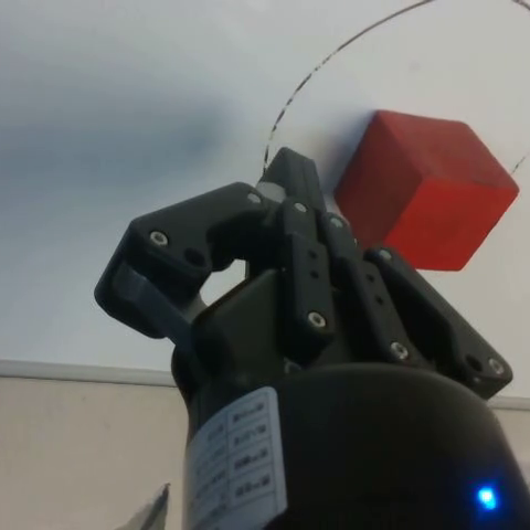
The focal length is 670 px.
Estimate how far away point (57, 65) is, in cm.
26.8
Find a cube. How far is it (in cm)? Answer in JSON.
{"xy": [423, 190], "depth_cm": 25.8}
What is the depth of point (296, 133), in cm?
30.7
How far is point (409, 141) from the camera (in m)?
0.275
